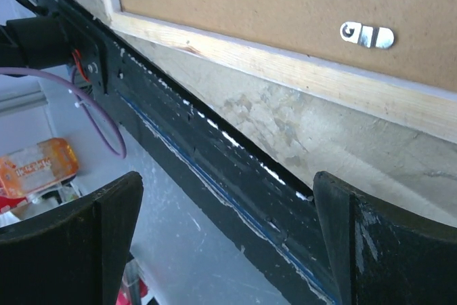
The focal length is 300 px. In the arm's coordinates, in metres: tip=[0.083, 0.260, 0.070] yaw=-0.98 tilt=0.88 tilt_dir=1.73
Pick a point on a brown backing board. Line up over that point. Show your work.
Brown backing board: pixel (447, 17)
Spot straight below the gripper: (299, 136)
Error right in the picture ≈ 0.057 m
Error up in the picture ≈ 0.076 m
Picture right, in the arm's axes = (cos(yaw), sin(yaw)) = (cos(-0.98), sin(-0.98)) = (0.557, -0.830)
Picture up, in the arm's axes = (-sin(yaw), cos(yaw)) = (0.830, 0.557)
Move = error right · picture right + error up · picture up = 0.057 · (0.557, -0.830) + 0.076 · (0.830, 0.557) = (0.095, -0.005) m
Target = tip + move = (0.083, 0.260) + (0.095, -0.005) = (0.178, 0.255) m
Distance to move = √(0.095² + (-0.005)²) = 0.095 m
Lined up before moving (within 0.02 m)? 0.095 ≥ 0.02, so no
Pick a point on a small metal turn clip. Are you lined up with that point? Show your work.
Small metal turn clip: pixel (370, 36)
Spot straight below the gripper: (299, 136)
Error right in the picture ≈ 0.032 m
Error up in the picture ≈ 0.065 m
Picture right, in the arm's axes = (cos(yaw), sin(yaw)) = (cos(-0.98), sin(-0.98)) = (0.557, -0.830)
Picture up, in the arm's axes = (-sin(yaw), cos(yaw)) = (0.830, 0.557)
Move = error right · picture right + error up · picture up = 0.032 · (0.557, -0.830) + 0.065 · (0.830, 0.557) = (0.072, 0.010) m
Target = tip + move = (0.083, 0.260) + (0.072, 0.010) = (0.155, 0.270) m
Distance to move = √(0.072² + 0.010²) = 0.073 m
Lined up (within 0.02 m)? 0.073 ≥ 0.02, so no
